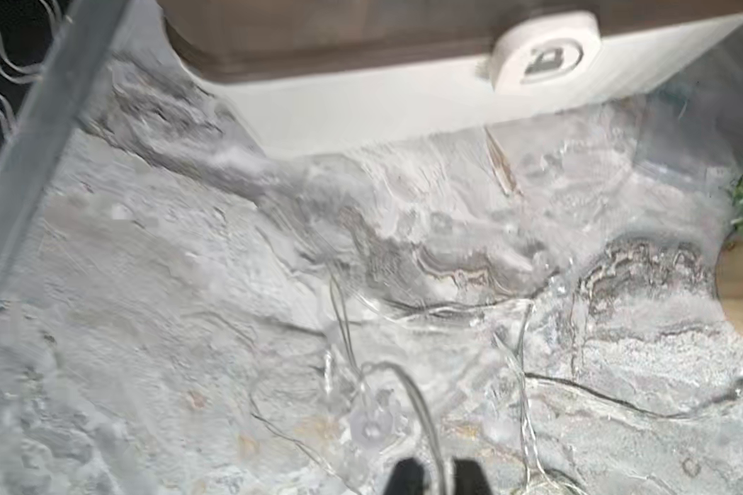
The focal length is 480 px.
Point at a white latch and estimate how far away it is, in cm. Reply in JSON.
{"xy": [548, 47], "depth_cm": 21.2}
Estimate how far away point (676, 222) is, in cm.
37.6
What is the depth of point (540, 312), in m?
0.348
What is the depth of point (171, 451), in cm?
30.0
